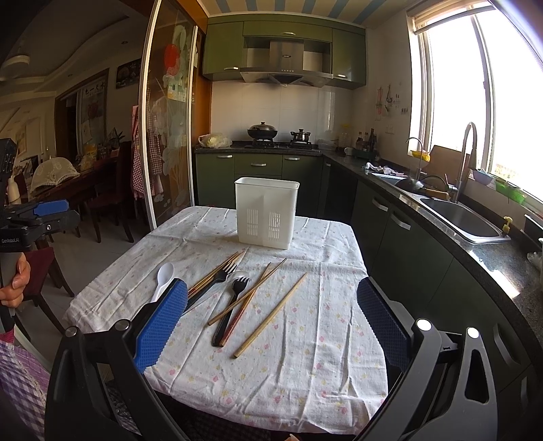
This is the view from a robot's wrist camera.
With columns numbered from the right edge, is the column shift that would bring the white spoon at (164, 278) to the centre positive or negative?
negative

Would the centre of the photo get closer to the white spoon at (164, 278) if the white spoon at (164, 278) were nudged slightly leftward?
no

